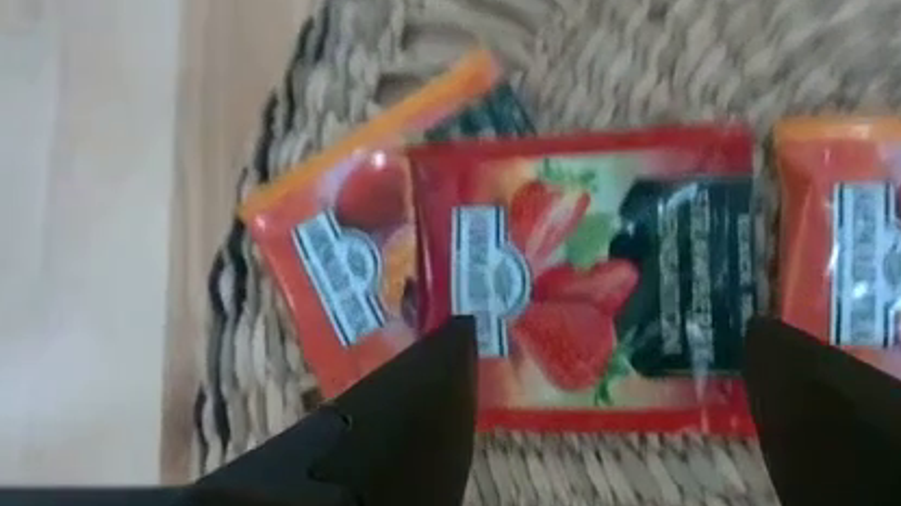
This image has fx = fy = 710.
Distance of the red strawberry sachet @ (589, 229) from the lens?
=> 14.9 cm
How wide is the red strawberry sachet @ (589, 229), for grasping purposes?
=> 7.2 cm
